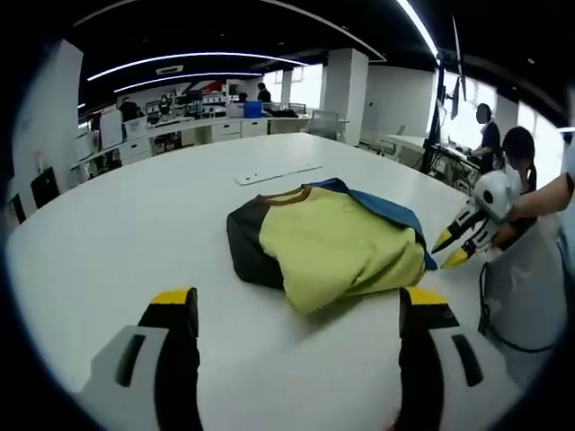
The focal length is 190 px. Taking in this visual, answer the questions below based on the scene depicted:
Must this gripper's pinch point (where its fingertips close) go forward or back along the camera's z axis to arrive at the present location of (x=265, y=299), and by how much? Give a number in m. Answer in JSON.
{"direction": "forward", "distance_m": 0.081}

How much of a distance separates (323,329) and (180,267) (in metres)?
0.21

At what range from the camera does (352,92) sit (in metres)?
3.55

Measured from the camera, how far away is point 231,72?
489.1cm

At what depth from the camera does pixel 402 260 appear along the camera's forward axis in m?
0.22

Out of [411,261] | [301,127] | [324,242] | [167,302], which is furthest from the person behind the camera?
[301,127]

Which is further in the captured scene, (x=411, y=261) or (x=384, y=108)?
(x=384, y=108)

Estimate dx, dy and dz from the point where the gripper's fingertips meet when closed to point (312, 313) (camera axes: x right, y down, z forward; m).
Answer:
(0.021, 0.067, 0.068)

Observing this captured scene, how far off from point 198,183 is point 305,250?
0.38 meters

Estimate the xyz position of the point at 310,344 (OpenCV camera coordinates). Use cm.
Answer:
(1.5, 13.7, 15.9)

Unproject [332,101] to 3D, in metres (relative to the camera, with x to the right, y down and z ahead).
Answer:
(0.875, -2.588, 3.911)

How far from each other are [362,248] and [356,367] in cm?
17.5

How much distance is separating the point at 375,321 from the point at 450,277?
178mm

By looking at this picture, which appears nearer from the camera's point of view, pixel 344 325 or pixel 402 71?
pixel 344 325

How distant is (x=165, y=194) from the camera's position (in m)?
0.41

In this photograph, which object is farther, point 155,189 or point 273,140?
point 273,140

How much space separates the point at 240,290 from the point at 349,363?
0.505 feet

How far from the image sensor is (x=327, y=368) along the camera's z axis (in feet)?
0.44

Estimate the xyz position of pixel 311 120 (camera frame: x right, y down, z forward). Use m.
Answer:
(0.245, -1.447, 2.797)

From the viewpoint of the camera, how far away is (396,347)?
14.7 cm

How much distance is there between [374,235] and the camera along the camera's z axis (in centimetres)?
29.9

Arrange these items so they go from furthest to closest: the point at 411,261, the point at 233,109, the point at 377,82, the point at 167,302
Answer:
the point at 377,82 > the point at 233,109 > the point at 411,261 > the point at 167,302

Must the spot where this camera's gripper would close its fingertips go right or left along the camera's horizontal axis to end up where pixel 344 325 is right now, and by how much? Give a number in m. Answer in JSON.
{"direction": "right", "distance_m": 0.057}

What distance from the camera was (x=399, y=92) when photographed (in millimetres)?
3541

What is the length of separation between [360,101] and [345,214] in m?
4.57

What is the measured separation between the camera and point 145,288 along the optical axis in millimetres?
183

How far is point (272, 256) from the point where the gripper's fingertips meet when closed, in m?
0.10
